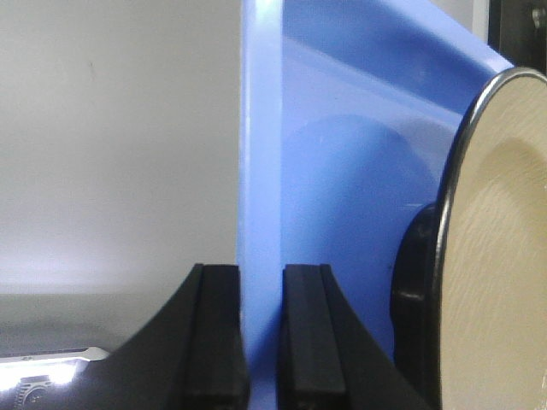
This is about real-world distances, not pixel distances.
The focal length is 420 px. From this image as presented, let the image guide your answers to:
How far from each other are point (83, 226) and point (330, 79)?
981 millimetres

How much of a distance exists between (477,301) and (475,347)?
0.022 metres

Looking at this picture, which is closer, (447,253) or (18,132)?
(447,253)

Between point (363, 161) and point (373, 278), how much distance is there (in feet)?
0.197

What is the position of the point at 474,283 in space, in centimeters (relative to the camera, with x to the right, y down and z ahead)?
(10.2, 4.7, 20.6)

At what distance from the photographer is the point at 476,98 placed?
0.154m

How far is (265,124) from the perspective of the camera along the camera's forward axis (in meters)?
0.126

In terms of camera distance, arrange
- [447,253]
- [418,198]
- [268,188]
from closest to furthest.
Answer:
[268,188] → [447,253] → [418,198]

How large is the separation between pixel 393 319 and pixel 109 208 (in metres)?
0.981

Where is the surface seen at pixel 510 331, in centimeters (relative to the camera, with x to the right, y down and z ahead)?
(13.4, 7.9, 23.1)

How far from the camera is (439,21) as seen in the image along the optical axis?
19.7cm

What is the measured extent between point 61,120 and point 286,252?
103.4cm

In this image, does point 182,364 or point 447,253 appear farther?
point 447,253

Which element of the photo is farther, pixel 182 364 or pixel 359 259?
pixel 359 259

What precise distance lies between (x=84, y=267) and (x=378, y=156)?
3.150 ft

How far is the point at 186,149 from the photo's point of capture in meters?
1.124

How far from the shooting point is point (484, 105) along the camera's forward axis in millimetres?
156

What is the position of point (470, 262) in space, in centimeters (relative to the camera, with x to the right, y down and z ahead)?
(10.0, 3.7, 20.6)

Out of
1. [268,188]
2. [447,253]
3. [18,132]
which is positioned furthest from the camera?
[18,132]

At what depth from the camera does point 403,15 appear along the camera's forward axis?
0.593 feet

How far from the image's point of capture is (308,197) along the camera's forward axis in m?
0.194

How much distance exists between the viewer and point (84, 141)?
1068 mm

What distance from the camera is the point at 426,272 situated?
0.440ft
